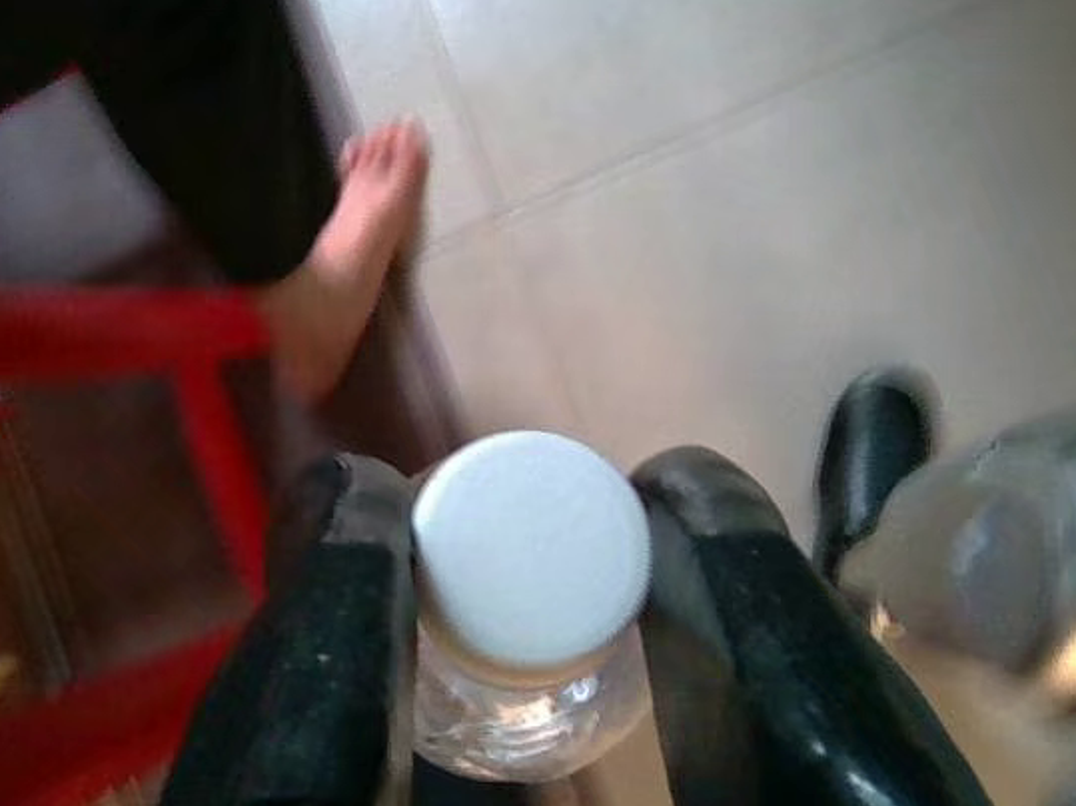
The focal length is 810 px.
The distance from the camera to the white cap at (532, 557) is 0.086 meters.
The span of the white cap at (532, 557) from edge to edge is 0.025 meters.
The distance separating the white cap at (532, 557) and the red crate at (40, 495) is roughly 0.854 meters.
